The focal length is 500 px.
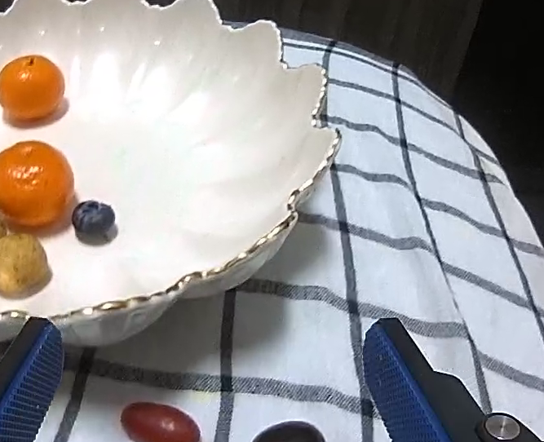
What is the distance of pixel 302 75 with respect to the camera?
26.7 cm

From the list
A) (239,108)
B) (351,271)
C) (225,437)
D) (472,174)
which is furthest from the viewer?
(472,174)

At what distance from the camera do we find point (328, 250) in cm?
26.0

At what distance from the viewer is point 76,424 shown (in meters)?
0.175

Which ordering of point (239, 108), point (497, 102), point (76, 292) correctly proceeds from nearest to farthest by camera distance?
point (76, 292), point (239, 108), point (497, 102)

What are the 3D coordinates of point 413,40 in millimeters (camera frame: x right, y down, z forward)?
(256, -311, 822)

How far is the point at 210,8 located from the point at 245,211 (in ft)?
0.521

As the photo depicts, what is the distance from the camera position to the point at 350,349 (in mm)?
218

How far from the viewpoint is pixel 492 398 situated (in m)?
0.198

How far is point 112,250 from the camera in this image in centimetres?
23.1

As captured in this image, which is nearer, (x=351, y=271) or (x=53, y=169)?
(x=53, y=169)

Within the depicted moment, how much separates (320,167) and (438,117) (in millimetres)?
203

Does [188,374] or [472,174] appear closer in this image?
[188,374]

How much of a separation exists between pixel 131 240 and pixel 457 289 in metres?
0.167

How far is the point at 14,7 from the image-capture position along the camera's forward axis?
0.981ft

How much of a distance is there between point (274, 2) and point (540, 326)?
678 millimetres

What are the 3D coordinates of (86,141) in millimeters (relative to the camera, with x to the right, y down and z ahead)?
(-113, -48, 288)

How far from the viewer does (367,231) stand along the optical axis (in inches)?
10.75

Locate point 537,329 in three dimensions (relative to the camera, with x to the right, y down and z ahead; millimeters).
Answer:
(140, 58, 233)

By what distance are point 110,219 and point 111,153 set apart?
0.068 metres

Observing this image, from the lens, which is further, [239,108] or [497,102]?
[497,102]

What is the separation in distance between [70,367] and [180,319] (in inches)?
2.11

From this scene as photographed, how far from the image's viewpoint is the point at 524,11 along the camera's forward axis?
62.1cm
